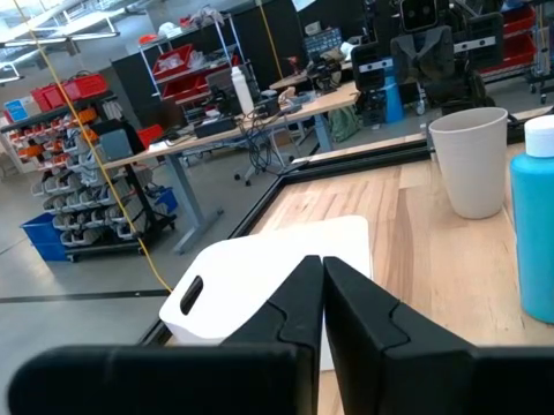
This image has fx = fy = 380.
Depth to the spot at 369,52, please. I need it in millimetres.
513 millimetres

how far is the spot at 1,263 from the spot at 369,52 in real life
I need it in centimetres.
446.1 centimetres

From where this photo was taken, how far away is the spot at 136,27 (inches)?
199.3 inches

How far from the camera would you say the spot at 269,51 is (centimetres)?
461.8 centimetres

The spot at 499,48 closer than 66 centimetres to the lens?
Yes

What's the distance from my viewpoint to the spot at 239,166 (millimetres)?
4461 millimetres

